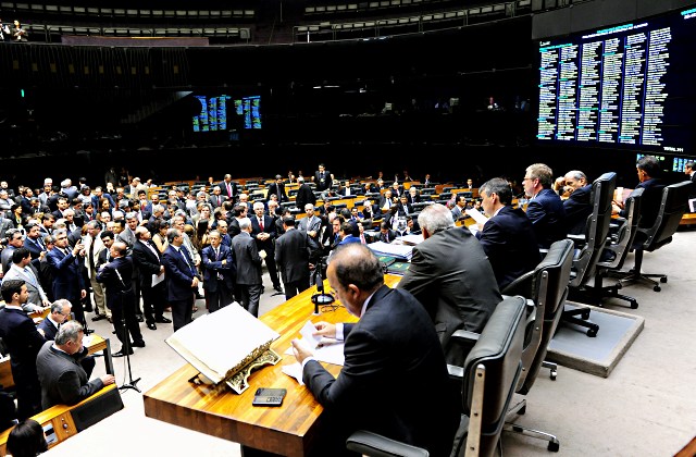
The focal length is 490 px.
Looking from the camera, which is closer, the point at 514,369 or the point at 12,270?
the point at 514,369

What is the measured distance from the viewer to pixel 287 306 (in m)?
3.02

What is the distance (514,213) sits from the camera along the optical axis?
10.6 ft

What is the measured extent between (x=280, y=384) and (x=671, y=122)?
7598mm

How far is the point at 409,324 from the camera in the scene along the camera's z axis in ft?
6.06

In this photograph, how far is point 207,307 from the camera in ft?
21.0

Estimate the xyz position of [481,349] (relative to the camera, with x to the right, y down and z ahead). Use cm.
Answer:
(43, 39, 158)

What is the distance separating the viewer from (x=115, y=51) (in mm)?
15820

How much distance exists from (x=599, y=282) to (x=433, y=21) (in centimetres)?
1288

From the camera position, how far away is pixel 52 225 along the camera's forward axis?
7465 millimetres

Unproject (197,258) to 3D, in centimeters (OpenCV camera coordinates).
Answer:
(-215, 43, 697)

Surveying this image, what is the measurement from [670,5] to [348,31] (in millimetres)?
11673

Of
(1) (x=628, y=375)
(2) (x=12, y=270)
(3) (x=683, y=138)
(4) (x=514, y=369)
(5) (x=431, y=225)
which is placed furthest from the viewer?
(3) (x=683, y=138)

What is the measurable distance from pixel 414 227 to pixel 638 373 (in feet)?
12.5

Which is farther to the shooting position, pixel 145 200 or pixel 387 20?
pixel 387 20

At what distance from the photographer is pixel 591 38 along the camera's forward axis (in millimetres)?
8453

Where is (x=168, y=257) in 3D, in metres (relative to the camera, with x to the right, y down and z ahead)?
(-2.05, 0.33, 5.55)

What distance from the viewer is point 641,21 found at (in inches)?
296

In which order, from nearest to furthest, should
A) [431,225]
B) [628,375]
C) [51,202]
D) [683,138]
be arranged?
[431,225] → [628,375] → [683,138] → [51,202]

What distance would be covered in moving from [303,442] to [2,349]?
4.36 meters

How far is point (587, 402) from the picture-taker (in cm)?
331

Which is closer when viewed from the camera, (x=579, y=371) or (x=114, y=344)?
(x=579, y=371)

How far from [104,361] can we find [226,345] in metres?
3.61
